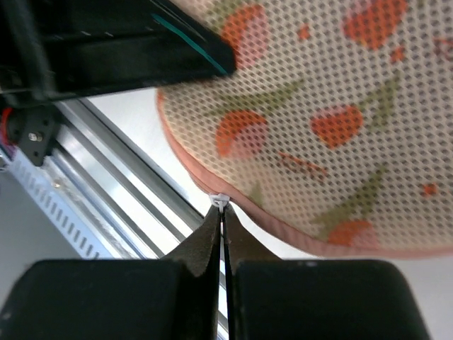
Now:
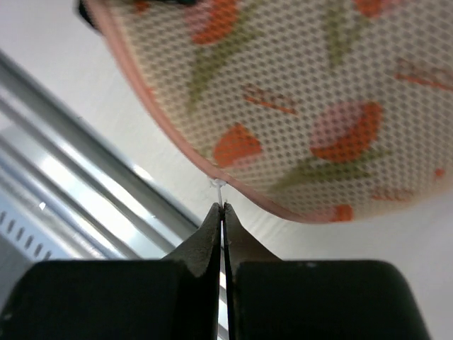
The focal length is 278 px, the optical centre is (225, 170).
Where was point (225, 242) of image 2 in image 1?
on the gripper
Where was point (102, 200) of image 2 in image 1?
[174, 239]
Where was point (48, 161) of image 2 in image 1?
[130, 203]
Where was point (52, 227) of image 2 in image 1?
hidden
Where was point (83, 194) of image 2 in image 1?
[157, 233]
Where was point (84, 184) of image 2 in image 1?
[159, 224]
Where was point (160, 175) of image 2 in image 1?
hidden
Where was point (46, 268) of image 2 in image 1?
on the gripper
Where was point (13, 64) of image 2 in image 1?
[112, 124]
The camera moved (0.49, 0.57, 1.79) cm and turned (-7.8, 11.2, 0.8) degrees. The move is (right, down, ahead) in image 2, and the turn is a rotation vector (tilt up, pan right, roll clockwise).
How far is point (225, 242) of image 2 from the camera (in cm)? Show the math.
In image 1: it moves with the camera, so can't triangulate
Depth ≈ 9.6 cm
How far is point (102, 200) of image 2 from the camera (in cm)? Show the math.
In image 1: (174, 239)
Lens distortion: small
Without the rotation = (174, 239) rotated by (7.8, -11.2, -0.8) degrees = (118, 204)
Parallax in x = 118 - 102 = 16 px
Pixels from centre = 118 - 225 = -107 px
Depth = (focal length × move right - pixels from centre × move ahead) / parallax = (278 × 0.49 - (-107) × 1.79) / 16 = (136.22 - (-191.53)) / 16 = 327.75 / 16 = 20.5 cm
